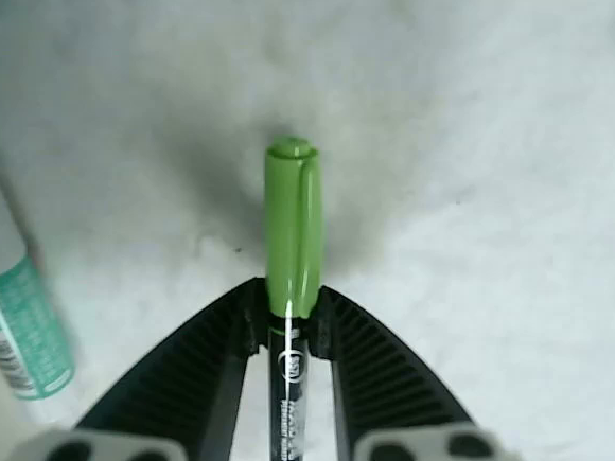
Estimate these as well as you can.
Operator: So how far away from us is pixel <466, 401> in this picture?
Robot: Its depth is about 5.9 inches.
Operator: If I drew a straight line from pixel <60, 391> to pixel <195, 408>, how long would it be?
Robot: Somewhere around 3.6 inches.
Operator: Give me the depth of pixel <195, 408>.
Robot: Close to 3.5 inches.
Operator: how far is it pixel <333, 180> to pixel <599, 298>
Robot: It comes to 3.0 inches.
Operator: Give an estimate of the distance between pixel <113, 70> and pixel <466, 401>.
Robot: 5.3 inches or so.
Operator: I'd like the distance from the camera to pixel <60, 391>.
Robot: Around 6.2 inches.
